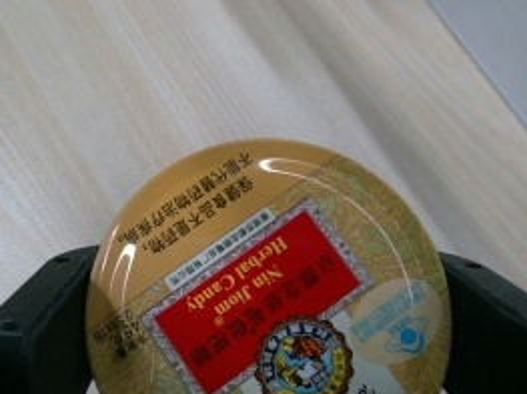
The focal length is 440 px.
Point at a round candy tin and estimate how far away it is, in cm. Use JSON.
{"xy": [267, 305], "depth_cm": 7.1}
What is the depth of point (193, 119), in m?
0.14
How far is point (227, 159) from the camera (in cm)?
7.5
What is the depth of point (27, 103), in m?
0.14
